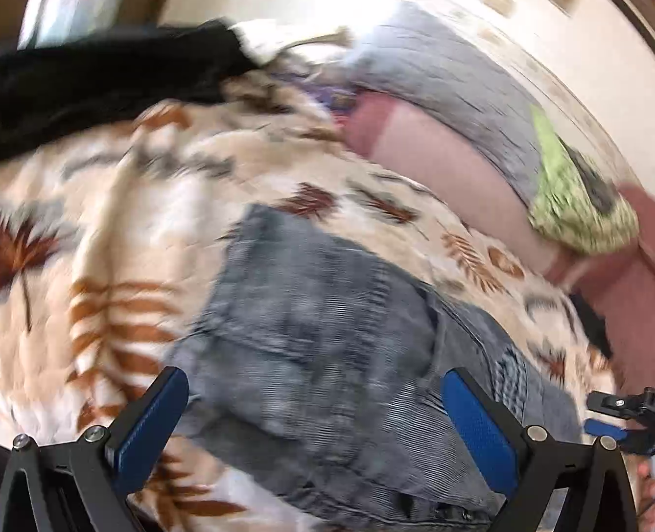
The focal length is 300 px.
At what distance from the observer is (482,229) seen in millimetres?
724

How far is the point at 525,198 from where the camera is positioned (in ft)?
2.154

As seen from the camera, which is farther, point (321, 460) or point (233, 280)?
point (233, 280)

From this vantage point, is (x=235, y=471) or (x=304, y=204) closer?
(x=235, y=471)

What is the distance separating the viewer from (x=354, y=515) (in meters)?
0.116

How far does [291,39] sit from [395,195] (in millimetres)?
498

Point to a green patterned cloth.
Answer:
[579, 207]

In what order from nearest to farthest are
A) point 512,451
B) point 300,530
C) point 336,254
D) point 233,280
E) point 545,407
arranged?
point 512,451, point 300,530, point 233,280, point 336,254, point 545,407

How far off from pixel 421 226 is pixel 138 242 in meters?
0.415

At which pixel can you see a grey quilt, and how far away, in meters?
(452, 75), 0.594 meters

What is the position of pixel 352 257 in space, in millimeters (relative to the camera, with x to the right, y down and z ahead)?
(18, -6, 212)

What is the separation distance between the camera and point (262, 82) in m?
0.635

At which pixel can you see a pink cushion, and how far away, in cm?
(428,153), 68.0 cm

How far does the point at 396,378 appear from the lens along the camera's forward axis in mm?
169

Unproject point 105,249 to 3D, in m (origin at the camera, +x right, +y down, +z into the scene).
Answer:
(-0.151, -0.014, 0.164)

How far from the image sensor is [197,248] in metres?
0.212

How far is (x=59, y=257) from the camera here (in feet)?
0.472

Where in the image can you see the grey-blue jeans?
(330, 339)

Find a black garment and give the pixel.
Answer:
[70,89]

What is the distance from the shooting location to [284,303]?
0.174 m

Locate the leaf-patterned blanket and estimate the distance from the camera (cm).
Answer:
[119, 221], 19.0 cm

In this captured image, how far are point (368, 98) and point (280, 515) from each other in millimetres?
804

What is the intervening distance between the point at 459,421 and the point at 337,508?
3.34 inches
